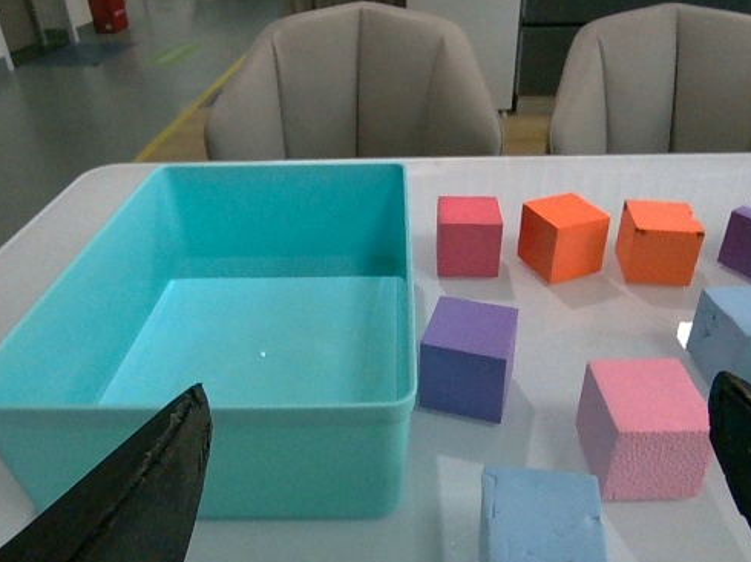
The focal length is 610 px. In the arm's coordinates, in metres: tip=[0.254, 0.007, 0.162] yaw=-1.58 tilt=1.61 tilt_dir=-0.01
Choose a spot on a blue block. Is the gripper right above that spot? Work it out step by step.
Blue block: pixel (543, 536)
Spot straight below the gripper: below the image
Error right in the image ≈ 0.071 m
Error up in the image ≈ 0.110 m
Image right, in the arm's axes = (cos(yaw), sin(yaw)) = (cos(-1.58), sin(-1.58)) = (-0.009, -1.000)
Image up, in the arm's axes = (-sin(yaw), cos(yaw)) = (1.000, -0.009)
Move = error right × image right + error up × image up = 0.071 × (-0.009, -1.000) + 0.110 × (1.000, -0.009) = (0.109, -0.072) m
Target = tip + move = (0.254, 0.007) + (0.109, -0.072) = (0.363, -0.065) m
Length of the move = √(0.109² + (-0.072)²) = 0.131 m
Lined up (within 0.02 m)? 0.131 ≥ 0.02, so no
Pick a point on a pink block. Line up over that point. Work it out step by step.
Pink block: pixel (641, 421)
Spot straight below the gripper: below the image
Error right in the image ≈ 0.141 m
Error up in the image ≈ 0.180 m
Image right, in the arm's axes = (cos(yaw), sin(yaw)) = (cos(-1.58), sin(-1.58)) = (-0.009, -1.000)
Image up, in the arm's axes = (-sin(yaw), cos(yaw)) = (1.000, -0.009)
Move = error right × image right + error up × image up = 0.141 × (-0.009, -1.000) + 0.180 × (1.000, -0.009) = (0.179, -0.143) m
Target = tip + move = (0.254, 0.007) + (0.179, -0.143) = (0.433, -0.136) m
Length of the move = √(0.179² + (-0.143)²) = 0.229 m
Already lined up (within 0.02 m)? 0.229 ≥ 0.02, so no
